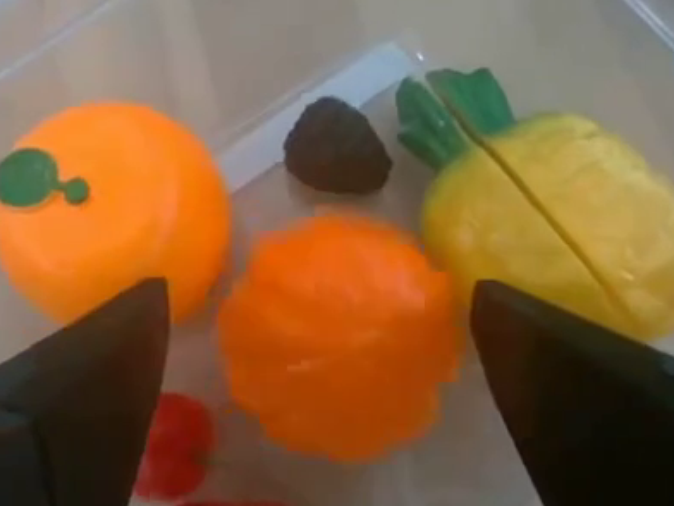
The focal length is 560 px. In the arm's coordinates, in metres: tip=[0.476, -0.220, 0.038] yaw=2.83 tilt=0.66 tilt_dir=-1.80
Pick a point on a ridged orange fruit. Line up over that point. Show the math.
Ridged orange fruit: at (337, 336)
Where the gripper would land: (312, 314)
Offset right in the picture ≈ 0.004 m
Offset up in the picture ≈ -0.004 m
Picture right, in the arm's axes = (cos(yaw), sin(yaw)) = (cos(2.83), sin(2.83)) = (-0.952, 0.307)
Picture up, in the arm's axes = (-sin(yaw), cos(yaw)) = (-0.307, -0.952)
Move = offset right × picture right + offset up × picture up = 0.004 × (-0.952, 0.307) + (-0.004) × (-0.307, -0.952) = (-0.003, 0.005) m
Target = tip + move = (0.476, -0.220) + (-0.003, 0.005) = (0.473, -0.215) m
Distance to move = √((-0.003)² + 0.005²) = 0.006 m
Already lined up (within 0.02 m)? 0.006 < 0.02, so yes
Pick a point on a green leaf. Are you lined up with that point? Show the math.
Green leaf: at (24, 178)
Where the gripper would land: (312, 314)
Offset right in the picture ≈ -0.057 m
Offset up in the picture ≈ 0.026 m
Picture right, in the arm's axes = (cos(yaw), sin(yaw)) = (cos(2.83), sin(2.83)) = (-0.952, 0.307)
Picture up, in the arm's axes = (-sin(yaw), cos(yaw)) = (-0.307, -0.952)
Move = offset right × picture right + offset up × picture up = -0.057 × (-0.952, 0.307) + 0.026 × (-0.307, -0.952) = (0.046, -0.042) m
Target = tip + move = (0.476, -0.220) + (0.046, -0.042) = (0.522, -0.262) m
Distance to move = √(0.046² + (-0.042)²) = 0.062 m
Lined up (within 0.02 m)? 0.062 ≥ 0.02, so no
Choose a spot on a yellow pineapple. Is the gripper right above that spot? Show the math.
Yellow pineapple: at (569, 214)
Where the gripper would land: (312, 314)
Offset right in the picture ≈ 0.049 m
Offset up in the picture ≈ 0.018 m
Picture right, in the arm's axes = (cos(yaw), sin(yaw)) = (cos(2.83), sin(2.83)) = (-0.952, 0.307)
Picture up, in the arm's axes = (-sin(yaw), cos(yaw)) = (-0.307, -0.952)
Move = offset right × picture right + offset up × picture up = 0.049 × (-0.952, 0.307) + 0.018 × (-0.307, -0.952) = (-0.052, -0.002) m
Target = tip + move = (0.476, -0.220) + (-0.052, -0.002) = (0.424, -0.222) m
Distance to move = √((-0.052)² + (-0.002)²) = 0.052 m
Lined up (within 0.02 m)? 0.052 ≥ 0.02, so no
